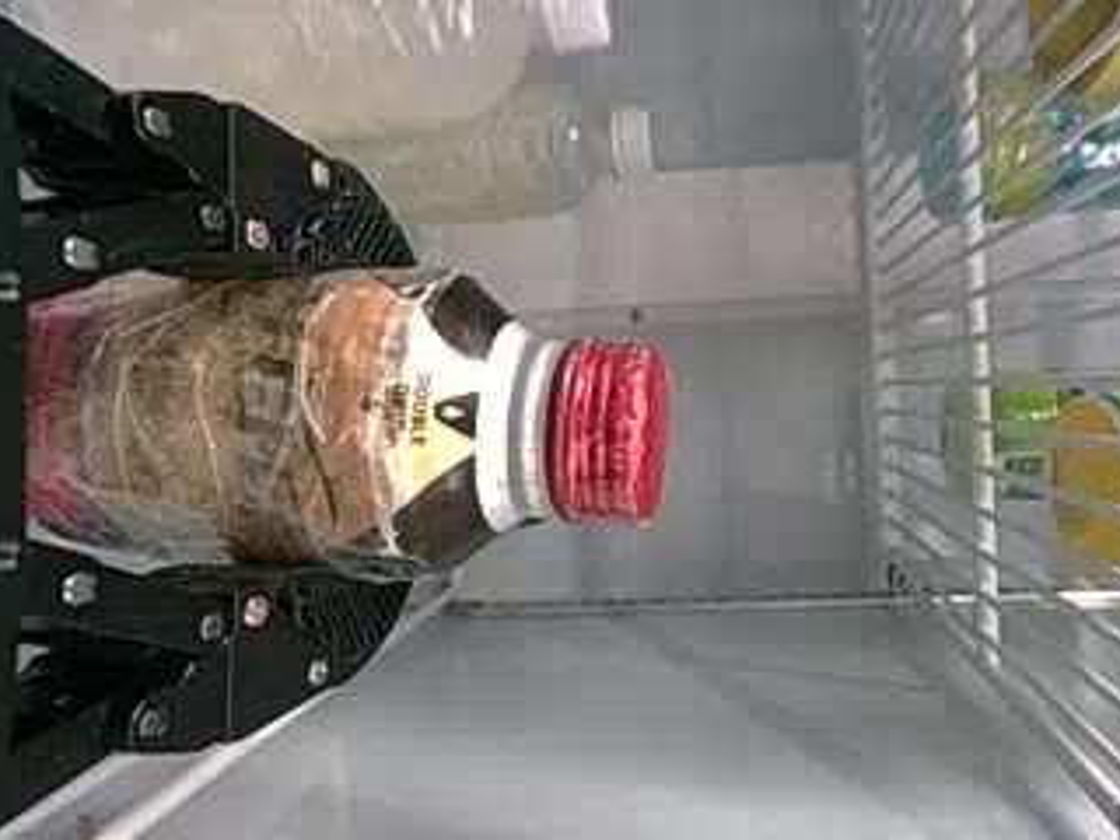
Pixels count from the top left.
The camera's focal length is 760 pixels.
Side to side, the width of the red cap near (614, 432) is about two centimetres.
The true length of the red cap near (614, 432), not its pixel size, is four centimetres.
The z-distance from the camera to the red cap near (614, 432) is fifteen centimetres.
